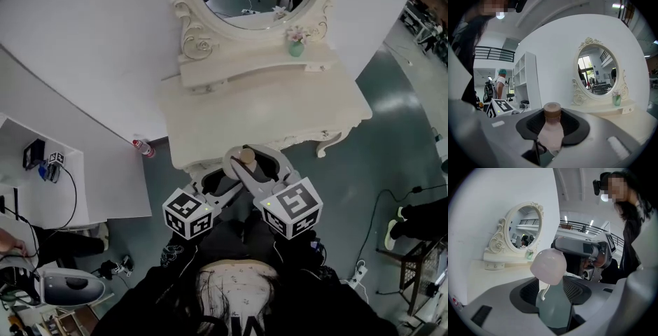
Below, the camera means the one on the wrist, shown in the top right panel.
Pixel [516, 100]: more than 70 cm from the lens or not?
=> yes
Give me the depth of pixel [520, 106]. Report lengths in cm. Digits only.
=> 81.4
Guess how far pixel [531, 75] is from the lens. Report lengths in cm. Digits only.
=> 87.5
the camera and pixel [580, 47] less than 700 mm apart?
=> yes
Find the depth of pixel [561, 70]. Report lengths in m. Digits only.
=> 0.646
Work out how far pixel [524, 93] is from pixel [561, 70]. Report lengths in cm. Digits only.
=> 120.9
